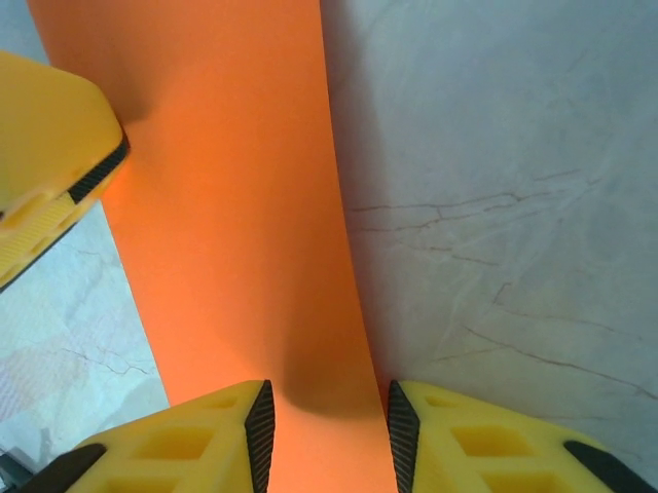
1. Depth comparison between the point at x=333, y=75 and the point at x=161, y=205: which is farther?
point at x=161, y=205
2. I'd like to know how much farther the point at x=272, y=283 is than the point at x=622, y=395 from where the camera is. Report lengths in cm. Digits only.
4
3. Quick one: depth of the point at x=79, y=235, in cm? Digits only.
15
